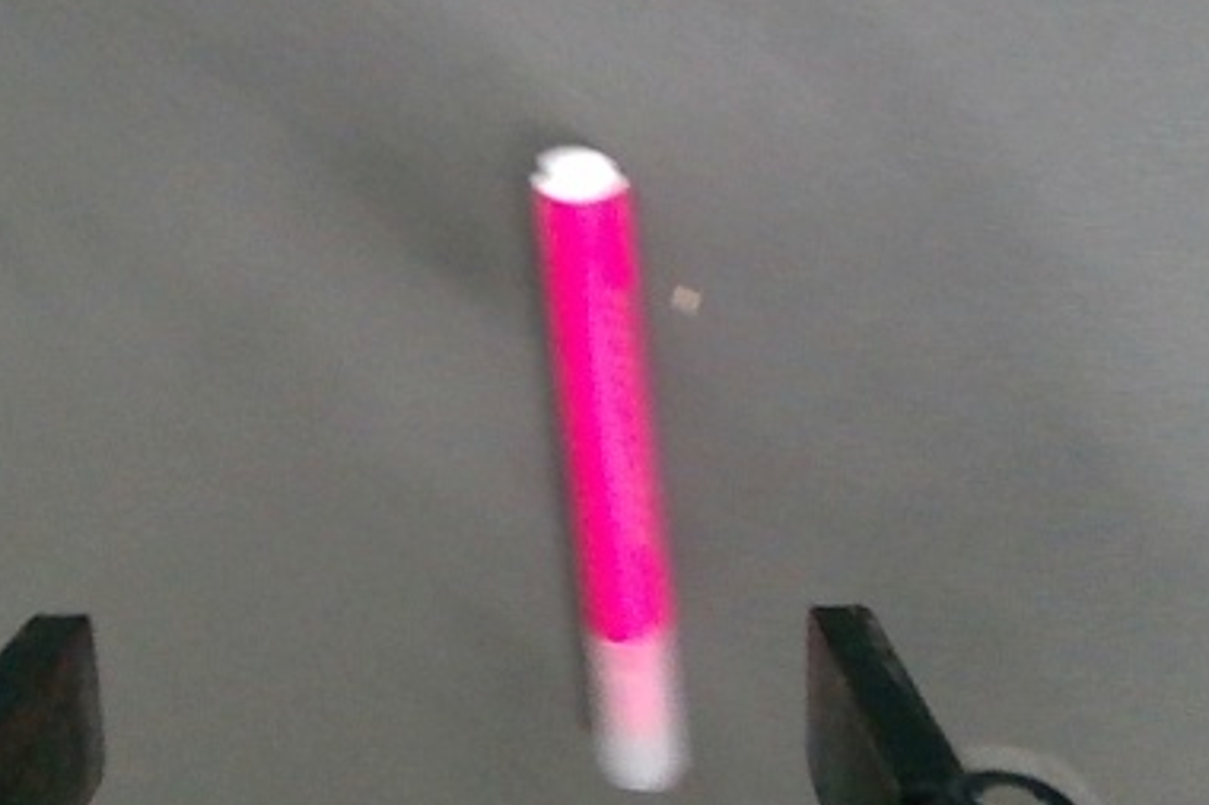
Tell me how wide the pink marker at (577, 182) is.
The true width of the pink marker at (577, 182) is 1.6 centimeters.
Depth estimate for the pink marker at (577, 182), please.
The camera sees the pink marker at (577, 182) at a depth of 22.2 centimeters.
